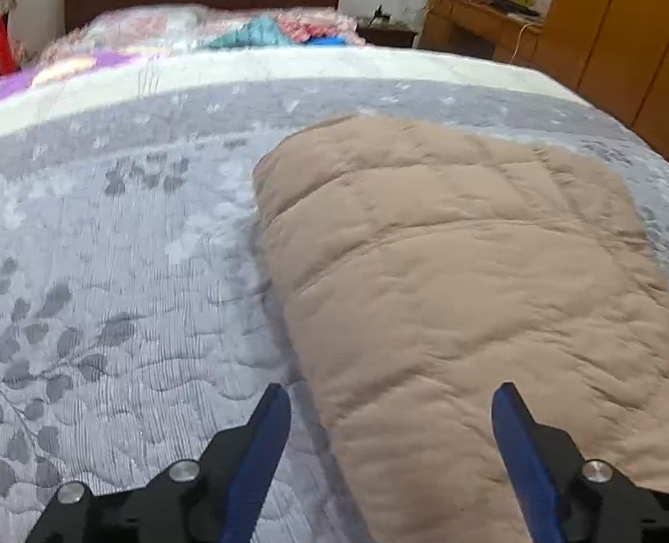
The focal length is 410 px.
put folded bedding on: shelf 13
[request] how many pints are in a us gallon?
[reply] 8 pints
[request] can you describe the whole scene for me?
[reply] a gripper with two dark fingers with blue pads is over a bed with a grey leaf-patterned cover. a tan quilted item lies folded on the bed in front of it. at the far end there are colorful fabrics by a dark headboard, with wooden furniture off to the right.
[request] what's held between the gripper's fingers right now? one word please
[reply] nothing
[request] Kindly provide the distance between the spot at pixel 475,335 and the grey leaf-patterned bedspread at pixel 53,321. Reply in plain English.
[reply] Roughly 23.1 centimetres in a straight line.
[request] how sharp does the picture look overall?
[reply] a bit soft and blurry
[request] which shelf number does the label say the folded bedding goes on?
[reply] shelf 13
